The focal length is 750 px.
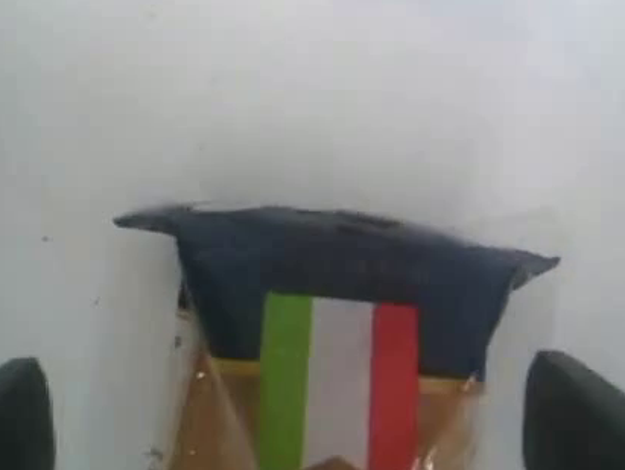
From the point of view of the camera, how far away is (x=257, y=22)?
0.606 ft

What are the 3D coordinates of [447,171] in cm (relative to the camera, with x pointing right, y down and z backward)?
(3.3, -1.6, -18.7)

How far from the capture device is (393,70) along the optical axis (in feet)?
0.61

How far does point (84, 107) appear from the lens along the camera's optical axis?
0.18 metres

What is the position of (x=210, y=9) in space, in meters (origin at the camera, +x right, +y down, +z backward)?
(-0.025, -0.055, -0.184)

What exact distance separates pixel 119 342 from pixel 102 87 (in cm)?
6.1

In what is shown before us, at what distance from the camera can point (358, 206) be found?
0.603 feet

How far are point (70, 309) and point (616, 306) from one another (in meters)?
0.13

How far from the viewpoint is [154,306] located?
0.578 feet

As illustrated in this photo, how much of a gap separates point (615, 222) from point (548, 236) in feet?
0.06

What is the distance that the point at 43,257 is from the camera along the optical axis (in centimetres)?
17.4

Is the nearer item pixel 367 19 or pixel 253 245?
pixel 253 245

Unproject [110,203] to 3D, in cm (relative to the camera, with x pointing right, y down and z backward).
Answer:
(-4.8, -0.8, -17.7)

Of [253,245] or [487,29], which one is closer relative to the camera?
[253,245]

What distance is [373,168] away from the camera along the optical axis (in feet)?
0.61

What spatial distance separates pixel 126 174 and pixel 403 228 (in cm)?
6.8

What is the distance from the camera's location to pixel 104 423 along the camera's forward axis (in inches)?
6.81

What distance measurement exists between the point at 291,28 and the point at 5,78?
7.0 centimetres

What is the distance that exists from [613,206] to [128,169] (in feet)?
0.39

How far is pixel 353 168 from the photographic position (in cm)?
18.4

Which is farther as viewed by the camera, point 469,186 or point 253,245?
point 469,186
